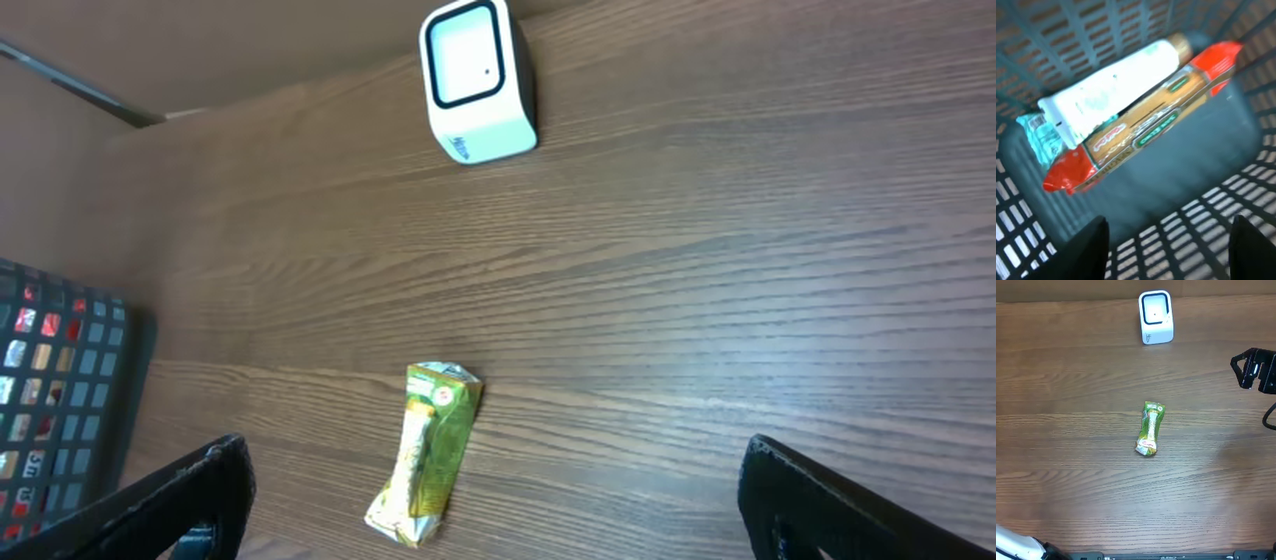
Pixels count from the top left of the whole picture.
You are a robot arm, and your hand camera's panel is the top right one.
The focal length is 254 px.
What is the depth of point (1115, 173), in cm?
37.6
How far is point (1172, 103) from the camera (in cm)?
31.9
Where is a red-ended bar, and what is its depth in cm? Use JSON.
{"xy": [1141, 127], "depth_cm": 31.4}
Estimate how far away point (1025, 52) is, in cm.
22.3
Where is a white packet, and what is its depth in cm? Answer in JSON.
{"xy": [1109, 88], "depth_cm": 32.5}
